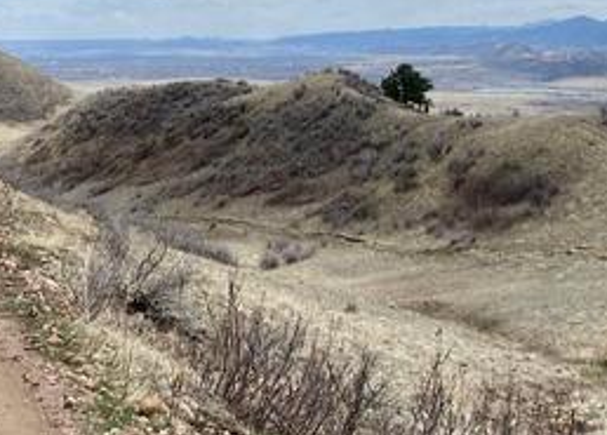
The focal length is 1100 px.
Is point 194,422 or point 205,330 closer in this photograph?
point 194,422

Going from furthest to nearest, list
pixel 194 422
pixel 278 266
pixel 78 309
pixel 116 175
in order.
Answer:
pixel 116 175 → pixel 278 266 → pixel 78 309 → pixel 194 422

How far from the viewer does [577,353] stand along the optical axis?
67.6 feet

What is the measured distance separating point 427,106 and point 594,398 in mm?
42704

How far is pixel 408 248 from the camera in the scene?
1424 inches

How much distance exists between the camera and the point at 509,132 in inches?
1640

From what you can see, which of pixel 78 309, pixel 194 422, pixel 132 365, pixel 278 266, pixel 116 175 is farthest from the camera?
pixel 116 175

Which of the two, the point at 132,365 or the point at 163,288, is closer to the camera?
the point at 132,365

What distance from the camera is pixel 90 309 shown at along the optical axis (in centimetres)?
1127

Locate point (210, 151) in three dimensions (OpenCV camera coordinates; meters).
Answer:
(-4.59, -3.24, 54.22)

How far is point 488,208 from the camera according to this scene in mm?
37502

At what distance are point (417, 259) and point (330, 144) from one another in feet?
50.4

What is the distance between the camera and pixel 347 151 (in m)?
47.8

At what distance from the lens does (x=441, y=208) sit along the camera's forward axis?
39.4 metres

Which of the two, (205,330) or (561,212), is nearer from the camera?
(205,330)

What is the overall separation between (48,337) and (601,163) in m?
30.7

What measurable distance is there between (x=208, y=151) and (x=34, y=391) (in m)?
46.4

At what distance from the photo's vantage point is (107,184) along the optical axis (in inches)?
2180

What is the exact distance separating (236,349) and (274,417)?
2.94 feet

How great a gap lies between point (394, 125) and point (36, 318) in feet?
129

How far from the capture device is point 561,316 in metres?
23.0

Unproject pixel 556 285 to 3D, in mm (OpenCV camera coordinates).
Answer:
(5685, 1514, 26161)

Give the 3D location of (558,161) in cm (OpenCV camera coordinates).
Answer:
(854, -195, 3853)
